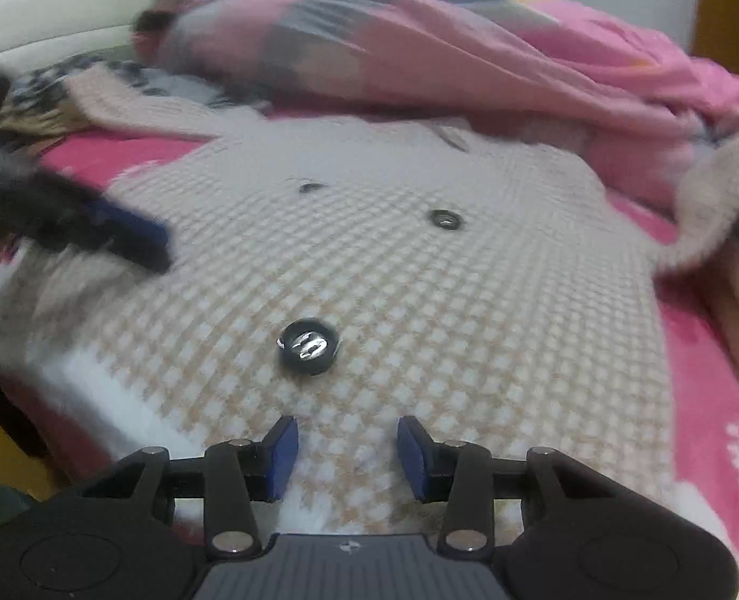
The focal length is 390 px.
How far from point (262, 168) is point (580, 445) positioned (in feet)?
1.034

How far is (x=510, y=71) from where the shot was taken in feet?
1.596

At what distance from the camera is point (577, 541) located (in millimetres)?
50

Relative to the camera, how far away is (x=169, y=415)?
5.25 inches

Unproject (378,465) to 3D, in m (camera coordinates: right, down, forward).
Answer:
(0.003, 0.050, 0.114)

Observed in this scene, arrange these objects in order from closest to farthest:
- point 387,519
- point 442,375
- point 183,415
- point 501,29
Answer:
1. point 387,519
2. point 183,415
3. point 442,375
4. point 501,29

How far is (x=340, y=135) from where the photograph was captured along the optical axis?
494 mm

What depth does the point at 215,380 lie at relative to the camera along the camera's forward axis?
0.145 m

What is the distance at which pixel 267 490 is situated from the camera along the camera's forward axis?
0.269 ft

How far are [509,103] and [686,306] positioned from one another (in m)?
0.394

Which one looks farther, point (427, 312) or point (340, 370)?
point (427, 312)

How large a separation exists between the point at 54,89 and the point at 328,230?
2.019 feet

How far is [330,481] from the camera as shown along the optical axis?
0.109 meters

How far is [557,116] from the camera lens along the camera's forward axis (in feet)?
1.868

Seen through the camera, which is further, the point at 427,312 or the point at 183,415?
the point at 427,312

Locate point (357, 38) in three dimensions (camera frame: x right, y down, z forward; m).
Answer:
(-0.012, -0.409, 0.531)

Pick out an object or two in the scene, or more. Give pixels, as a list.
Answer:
- pink bed [716,418]

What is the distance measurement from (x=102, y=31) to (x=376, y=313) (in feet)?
4.210
